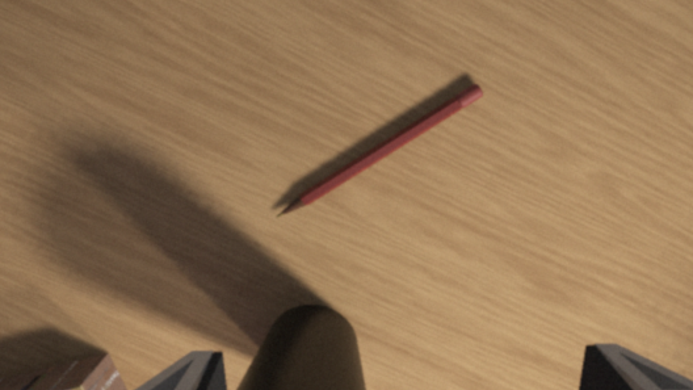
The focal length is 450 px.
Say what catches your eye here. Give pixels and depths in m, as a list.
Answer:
- cup (303, 377): 0.215 m
- pencil (386, 147): 0.256 m

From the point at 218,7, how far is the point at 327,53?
64 mm

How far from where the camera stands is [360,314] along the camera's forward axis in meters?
0.297

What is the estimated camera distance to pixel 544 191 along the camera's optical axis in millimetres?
269

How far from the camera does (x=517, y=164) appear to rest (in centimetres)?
26.5

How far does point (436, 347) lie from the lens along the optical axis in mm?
303

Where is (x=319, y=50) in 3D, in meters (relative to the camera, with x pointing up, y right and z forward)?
(0.080, -0.015, 0.249)

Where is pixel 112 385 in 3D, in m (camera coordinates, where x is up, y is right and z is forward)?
(-0.130, -0.160, 0.307)

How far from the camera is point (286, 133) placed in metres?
0.263

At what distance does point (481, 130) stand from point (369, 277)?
4.52 inches

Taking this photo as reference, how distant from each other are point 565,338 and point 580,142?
0.434 feet

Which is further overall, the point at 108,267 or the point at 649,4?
the point at 108,267

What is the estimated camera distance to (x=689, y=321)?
29.2cm

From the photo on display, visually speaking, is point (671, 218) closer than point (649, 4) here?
No

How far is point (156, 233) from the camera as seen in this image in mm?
284

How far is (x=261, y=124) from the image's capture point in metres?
0.262

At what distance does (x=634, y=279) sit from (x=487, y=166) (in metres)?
0.124
